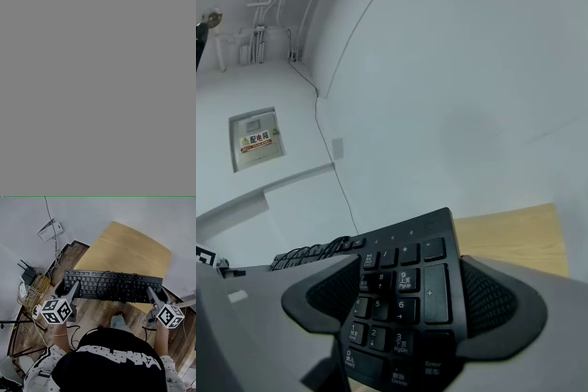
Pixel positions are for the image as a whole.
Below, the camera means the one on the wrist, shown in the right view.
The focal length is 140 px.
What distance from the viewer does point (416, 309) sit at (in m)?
0.069

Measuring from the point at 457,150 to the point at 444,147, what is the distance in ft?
0.115

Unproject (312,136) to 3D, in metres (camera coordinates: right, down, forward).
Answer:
(-0.504, -0.361, 0.792)

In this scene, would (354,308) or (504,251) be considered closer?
(354,308)

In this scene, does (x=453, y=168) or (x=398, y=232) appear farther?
(x=453, y=168)

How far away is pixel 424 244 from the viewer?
9.6cm

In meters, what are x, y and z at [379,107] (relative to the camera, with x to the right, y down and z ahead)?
(-0.043, -0.280, 0.405)

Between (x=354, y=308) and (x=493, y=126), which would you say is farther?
(x=493, y=126)

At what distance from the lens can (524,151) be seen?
186 mm

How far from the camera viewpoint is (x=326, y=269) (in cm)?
6.8

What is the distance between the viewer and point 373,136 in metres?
0.499

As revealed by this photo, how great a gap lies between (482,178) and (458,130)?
0.401 feet

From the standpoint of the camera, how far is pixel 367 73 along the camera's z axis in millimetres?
367

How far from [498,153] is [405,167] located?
28.5cm

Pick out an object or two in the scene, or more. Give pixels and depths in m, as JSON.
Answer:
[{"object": "desk", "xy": [518, 238], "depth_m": 0.223}, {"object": "keyboard", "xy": [406, 304], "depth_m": 0.074}]

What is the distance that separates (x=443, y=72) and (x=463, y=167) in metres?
0.215

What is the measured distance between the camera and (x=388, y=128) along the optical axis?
42.4 cm

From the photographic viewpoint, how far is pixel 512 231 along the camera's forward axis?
247mm
